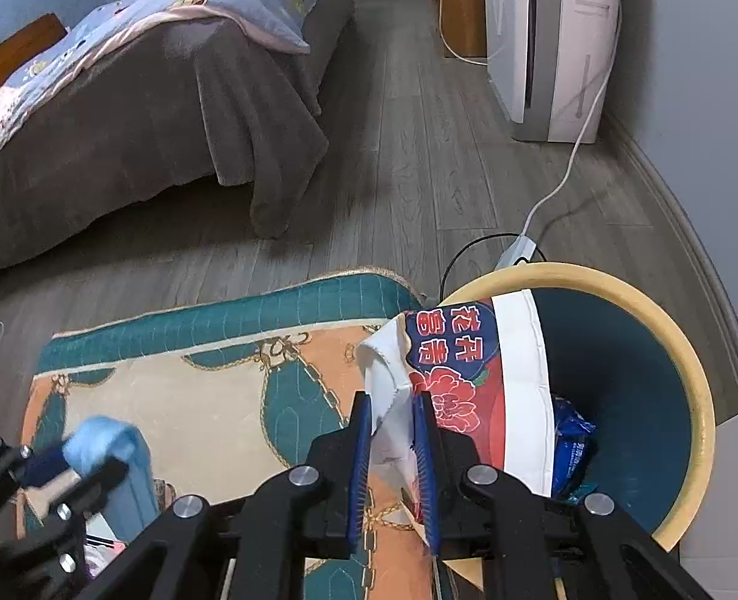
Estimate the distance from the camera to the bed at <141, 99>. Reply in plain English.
From the viewpoint of this photo, the bed at <141, 99> is 0.547 m away.

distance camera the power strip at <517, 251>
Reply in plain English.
The distance between the lens and the power strip at <517, 251> is 0.538 m.

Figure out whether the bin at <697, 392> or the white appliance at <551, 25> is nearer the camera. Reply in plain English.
Depth-wise, of the white appliance at <551, 25> and the bin at <697, 392>, the nearer is the bin.

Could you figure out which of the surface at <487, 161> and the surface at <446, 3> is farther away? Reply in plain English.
Of the two, the surface at <487, 161> and the surface at <446, 3>, the farther is the surface at <446, 3>.

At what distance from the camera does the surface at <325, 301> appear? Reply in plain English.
The camera's distance to the surface at <325, 301> comes out to 0.335 m.

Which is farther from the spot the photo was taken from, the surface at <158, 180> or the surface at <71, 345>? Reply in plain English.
Between the surface at <158, 180> and the surface at <71, 345>, the one lying at greater depth is the surface at <158, 180>.

